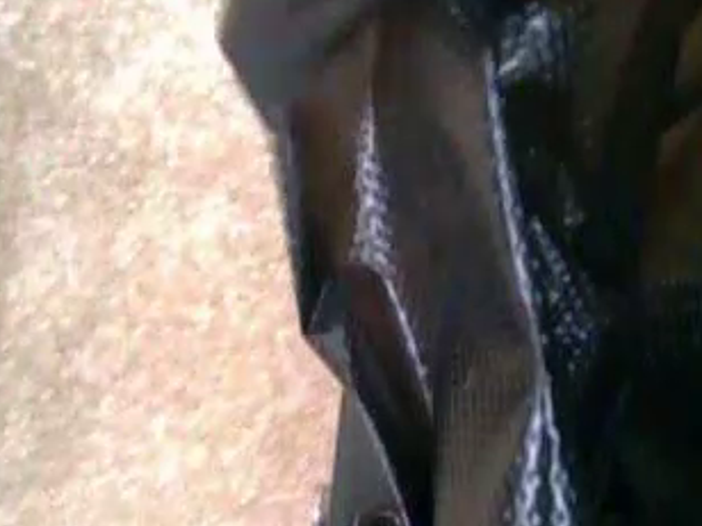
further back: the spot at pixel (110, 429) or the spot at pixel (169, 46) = The spot at pixel (169, 46).
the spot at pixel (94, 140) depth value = 0.368 meters.
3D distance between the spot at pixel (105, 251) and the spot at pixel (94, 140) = 0.044 meters.
